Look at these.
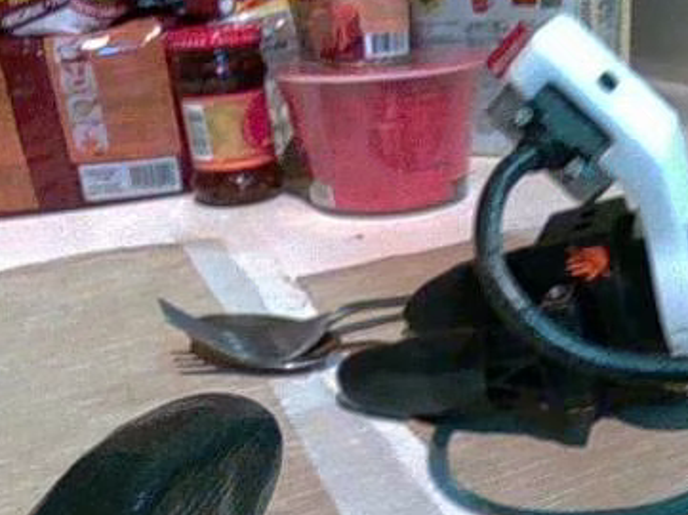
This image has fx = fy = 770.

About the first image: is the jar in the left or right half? Left
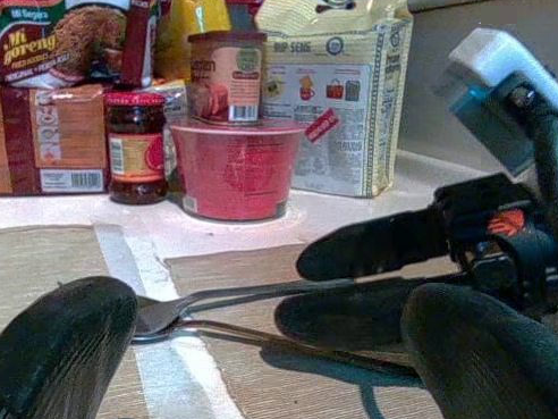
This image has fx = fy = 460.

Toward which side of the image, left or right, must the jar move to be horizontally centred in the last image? Right
